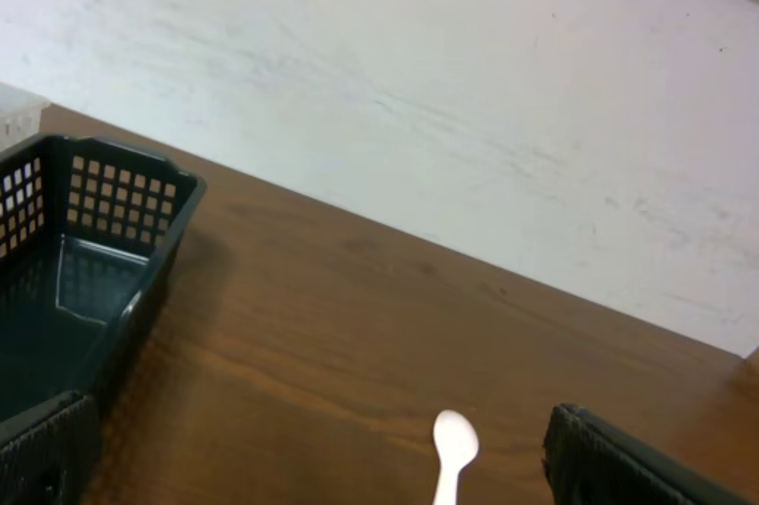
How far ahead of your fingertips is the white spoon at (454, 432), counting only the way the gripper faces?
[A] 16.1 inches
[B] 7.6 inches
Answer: [B]
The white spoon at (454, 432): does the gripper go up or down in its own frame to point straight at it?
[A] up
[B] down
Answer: [B]
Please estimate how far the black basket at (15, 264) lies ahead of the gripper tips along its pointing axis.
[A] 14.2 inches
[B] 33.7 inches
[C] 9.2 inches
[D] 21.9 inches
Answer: [C]
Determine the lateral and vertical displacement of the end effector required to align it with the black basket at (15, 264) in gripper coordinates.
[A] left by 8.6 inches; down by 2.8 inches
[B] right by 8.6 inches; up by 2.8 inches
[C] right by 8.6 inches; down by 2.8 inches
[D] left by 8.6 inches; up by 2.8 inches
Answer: [A]
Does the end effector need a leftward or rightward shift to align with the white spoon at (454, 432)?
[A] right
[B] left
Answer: [A]
